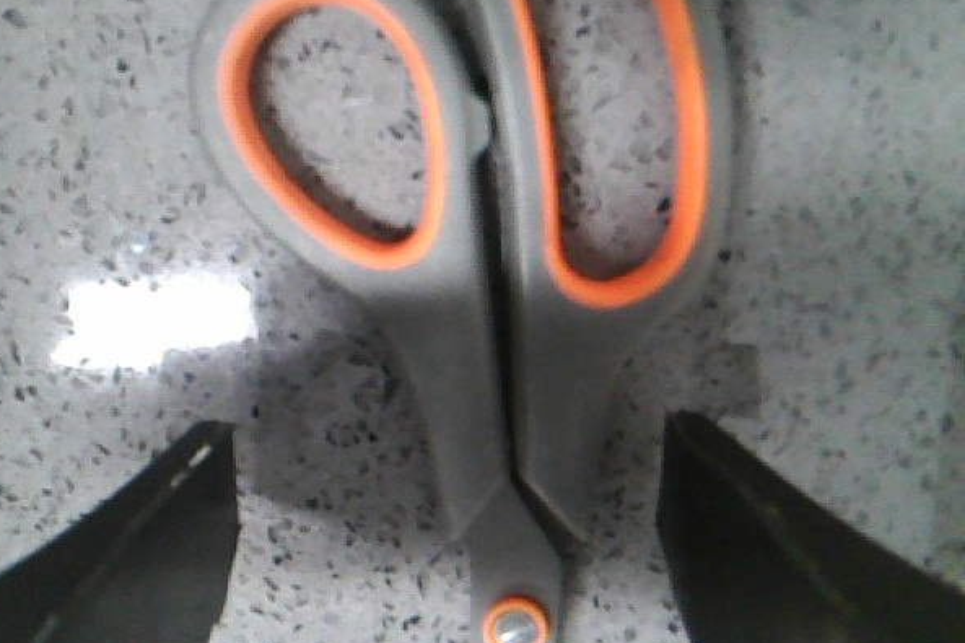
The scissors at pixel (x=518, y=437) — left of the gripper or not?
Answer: no
